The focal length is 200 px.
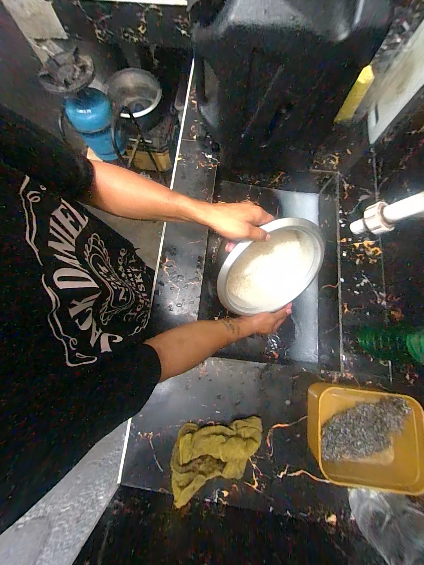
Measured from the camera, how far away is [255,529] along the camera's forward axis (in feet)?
1.188

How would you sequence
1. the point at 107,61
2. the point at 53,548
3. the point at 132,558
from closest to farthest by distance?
the point at 132,558, the point at 53,548, the point at 107,61

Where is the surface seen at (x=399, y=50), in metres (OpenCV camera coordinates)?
(0.446, -0.550, 0.479)

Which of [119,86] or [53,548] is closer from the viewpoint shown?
[53,548]

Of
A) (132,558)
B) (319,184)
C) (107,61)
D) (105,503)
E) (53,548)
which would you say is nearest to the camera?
(132,558)

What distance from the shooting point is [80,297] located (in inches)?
9.73

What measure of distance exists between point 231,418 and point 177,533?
0.613 feet

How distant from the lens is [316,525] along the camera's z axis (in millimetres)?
386

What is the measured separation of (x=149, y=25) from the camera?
2.672ft

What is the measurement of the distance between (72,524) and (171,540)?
0.174 m

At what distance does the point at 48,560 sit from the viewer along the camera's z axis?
29.1 cm

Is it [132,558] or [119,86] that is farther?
[119,86]

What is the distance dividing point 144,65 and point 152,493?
6.474 ft

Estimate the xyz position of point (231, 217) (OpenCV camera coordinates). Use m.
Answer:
(0.032, -0.107, 0.331)

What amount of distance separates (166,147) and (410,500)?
1.839m

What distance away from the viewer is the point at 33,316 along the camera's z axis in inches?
11.47

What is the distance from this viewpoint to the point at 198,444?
0.394 meters

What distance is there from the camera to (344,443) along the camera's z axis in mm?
400

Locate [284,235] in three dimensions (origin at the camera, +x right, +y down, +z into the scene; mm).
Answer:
(172, -111, 478)

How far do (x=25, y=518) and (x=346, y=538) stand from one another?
56.8 cm

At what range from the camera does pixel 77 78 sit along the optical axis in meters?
0.820

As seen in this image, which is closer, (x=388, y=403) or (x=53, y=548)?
(x=53, y=548)

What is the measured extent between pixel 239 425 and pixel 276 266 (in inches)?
14.59
